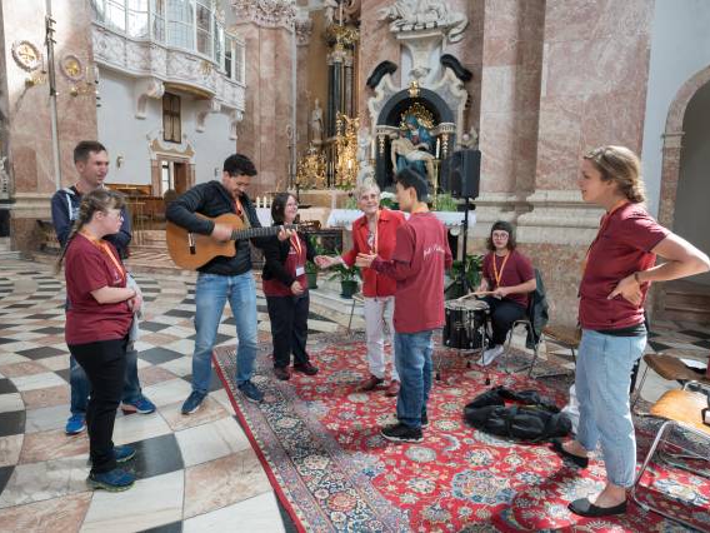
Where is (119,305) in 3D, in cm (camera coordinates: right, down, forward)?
(-123, 21, 239)

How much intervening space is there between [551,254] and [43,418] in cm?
582

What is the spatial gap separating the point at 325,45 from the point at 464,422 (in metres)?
17.9

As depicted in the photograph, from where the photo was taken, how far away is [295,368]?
165 inches

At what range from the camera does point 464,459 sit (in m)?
2.74

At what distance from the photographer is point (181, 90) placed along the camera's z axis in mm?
16908

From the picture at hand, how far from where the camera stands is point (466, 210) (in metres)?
5.04

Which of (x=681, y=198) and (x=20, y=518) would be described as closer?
(x=20, y=518)

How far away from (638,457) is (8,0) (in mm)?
14446

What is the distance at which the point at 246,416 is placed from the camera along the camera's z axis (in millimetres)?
3242

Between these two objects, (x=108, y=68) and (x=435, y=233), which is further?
(x=108, y=68)

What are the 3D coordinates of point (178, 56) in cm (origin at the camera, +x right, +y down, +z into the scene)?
(-604, -716, 1565)

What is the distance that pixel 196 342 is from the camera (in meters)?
3.21

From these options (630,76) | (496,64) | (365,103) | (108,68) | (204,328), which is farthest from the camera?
(108,68)

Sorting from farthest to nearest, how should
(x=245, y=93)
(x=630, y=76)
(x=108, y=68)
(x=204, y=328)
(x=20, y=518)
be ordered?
(x=245, y=93) → (x=108, y=68) → (x=630, y=76) → (x=204, y=328) → (x=20, y=518)

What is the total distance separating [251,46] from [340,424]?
1773 cm

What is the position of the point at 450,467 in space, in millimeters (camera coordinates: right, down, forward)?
(555, 1165, 2655)

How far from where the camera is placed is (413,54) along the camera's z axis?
10.7 meters

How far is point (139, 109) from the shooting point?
15.7 meters

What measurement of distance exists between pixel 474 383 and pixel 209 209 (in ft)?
8.56

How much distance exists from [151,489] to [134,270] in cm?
802

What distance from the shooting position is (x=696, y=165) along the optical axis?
807 centimetres

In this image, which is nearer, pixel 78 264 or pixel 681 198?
pixel 78 264
